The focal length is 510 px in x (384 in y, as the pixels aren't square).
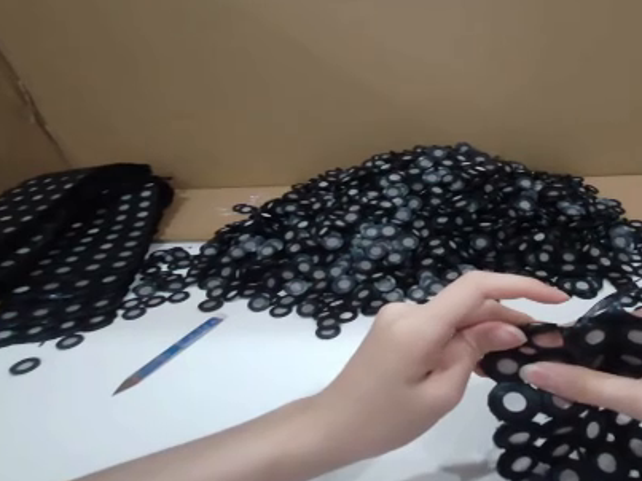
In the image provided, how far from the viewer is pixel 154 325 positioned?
1.552 ft

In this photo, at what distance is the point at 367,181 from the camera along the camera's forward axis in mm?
533

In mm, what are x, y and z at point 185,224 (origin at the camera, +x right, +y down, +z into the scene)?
(-155, -30, 658)

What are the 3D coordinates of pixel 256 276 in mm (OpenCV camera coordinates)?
(-56, 42, 498)

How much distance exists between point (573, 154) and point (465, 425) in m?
0.476

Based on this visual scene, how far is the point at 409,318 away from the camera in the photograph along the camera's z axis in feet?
0.720

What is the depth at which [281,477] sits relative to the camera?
230mm

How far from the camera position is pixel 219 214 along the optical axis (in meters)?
0.667

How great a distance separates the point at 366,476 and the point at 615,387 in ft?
0.499

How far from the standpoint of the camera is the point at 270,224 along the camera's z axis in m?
0.547

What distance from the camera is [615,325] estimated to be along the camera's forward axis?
0.214 meters

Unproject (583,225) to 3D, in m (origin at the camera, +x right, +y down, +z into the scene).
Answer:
(0.247, -0.017, 0.440)

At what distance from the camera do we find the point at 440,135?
627 mm

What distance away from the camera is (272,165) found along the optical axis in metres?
0.715
